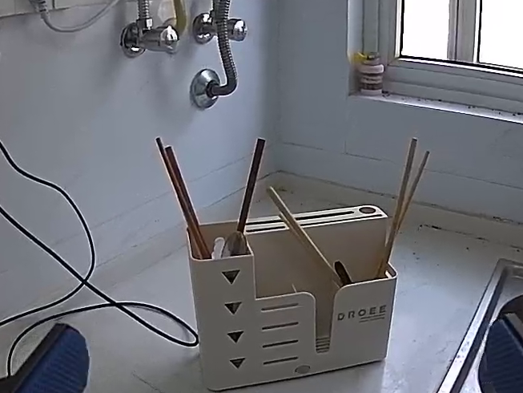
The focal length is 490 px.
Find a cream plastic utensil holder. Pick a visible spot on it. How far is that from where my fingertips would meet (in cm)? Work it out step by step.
Where the fingertips would meet: at (288, 320), depth ≈ 13.1 cm
Cream plastic utensil holder: at (271, 313), depth ≈ 47.7 cm
Ahead = object depth − fingertip depth = 47.7 − 13.1 = 34.6 cm
Right of the fingertips ≈ -1.7 cm
Down from the fingertips ≈ 8.6 cm
Total distance = √(ahead² + right² + down²) = √(34.6² + (-1.7)² + 8.6²) = 35.7 cm
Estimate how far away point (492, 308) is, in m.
0.633
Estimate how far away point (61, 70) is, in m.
0.552
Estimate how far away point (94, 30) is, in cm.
57.9
